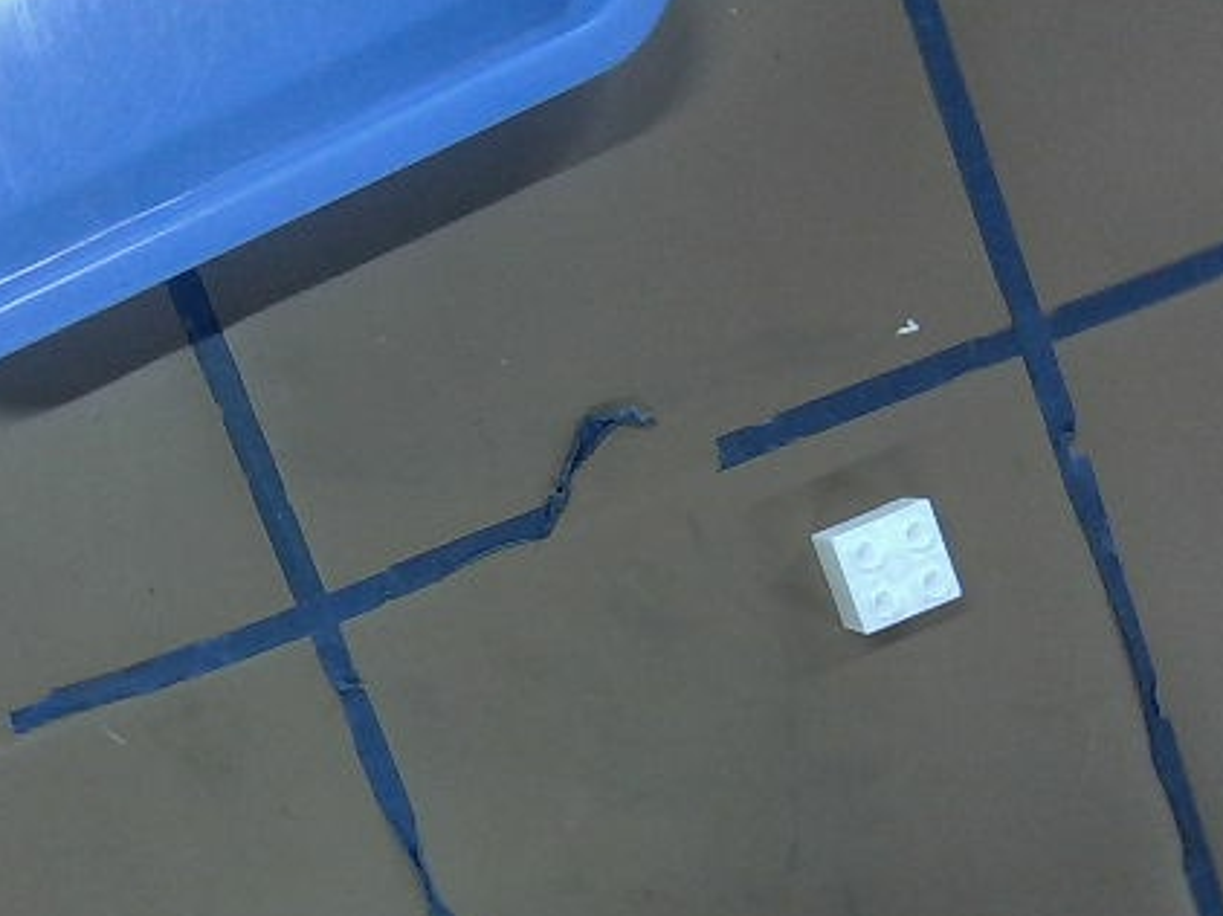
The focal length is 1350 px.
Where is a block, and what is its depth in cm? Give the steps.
Location: (888, 563)
Edge pixels: (829, 587), (943, 544)
Apparent size = √((943 - 829)² + (587 - 544)²) = 122 px
Physical size ≈ 3.5 cm
Depth = focal length · physical size / apparent size = 1350 · 3.5 / 122 = 38.7 cm
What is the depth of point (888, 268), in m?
0.412
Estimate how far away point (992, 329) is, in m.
0.415
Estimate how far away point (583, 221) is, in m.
0.408
